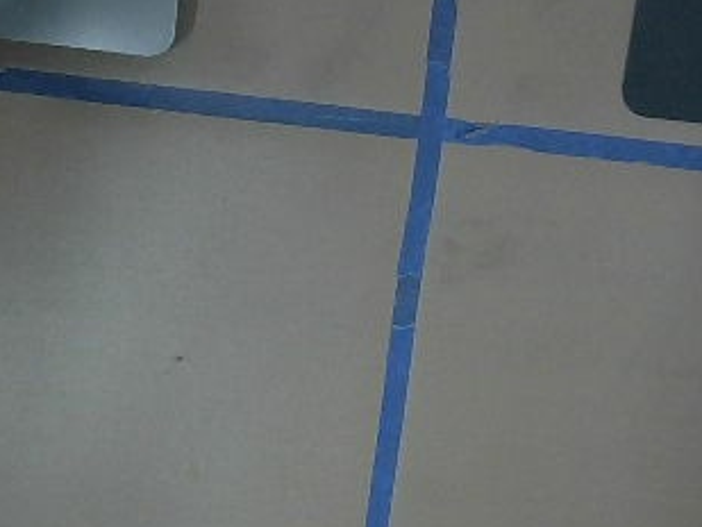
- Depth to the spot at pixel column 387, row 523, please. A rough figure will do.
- Roughly 47 cm
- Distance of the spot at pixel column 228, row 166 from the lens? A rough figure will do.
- Roughly 43 cm
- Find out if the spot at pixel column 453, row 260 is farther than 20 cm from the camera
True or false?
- True
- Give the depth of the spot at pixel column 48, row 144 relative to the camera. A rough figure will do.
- Roughly 43 cm
